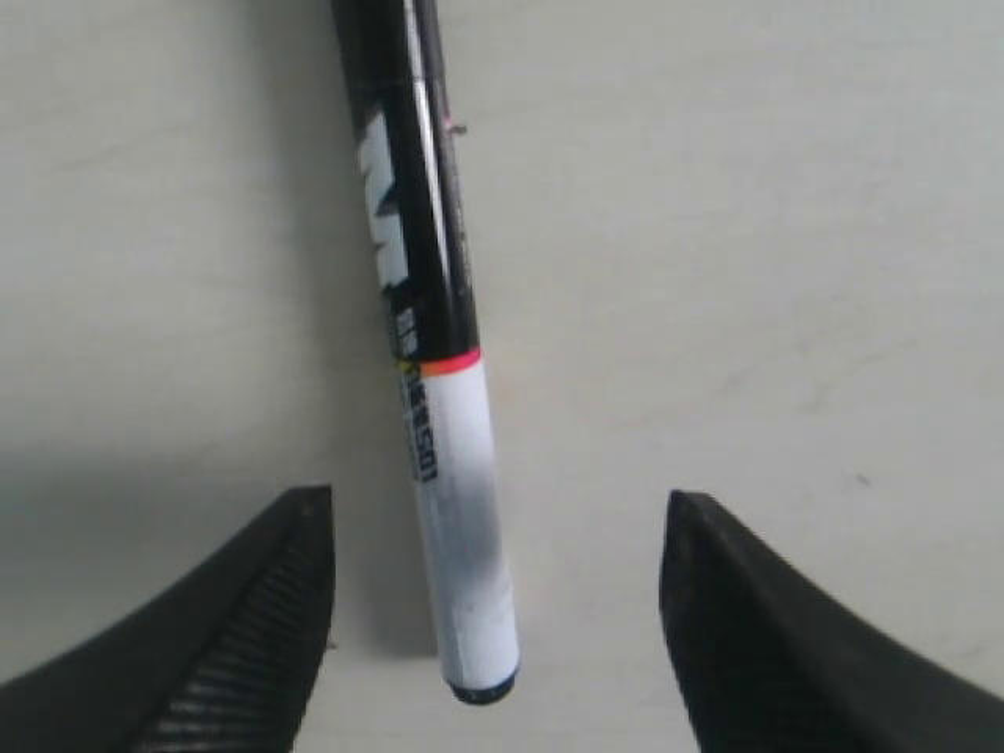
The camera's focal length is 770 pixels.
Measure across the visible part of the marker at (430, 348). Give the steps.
Actual size ≈ 1.4 cm
Edges: (394, 354), (479, 342)
Size in pixels = √((479 − 394)² + (354 − 342)²) = 86 px
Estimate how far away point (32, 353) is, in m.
0.13
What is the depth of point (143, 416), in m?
0.14
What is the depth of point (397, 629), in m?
0.15
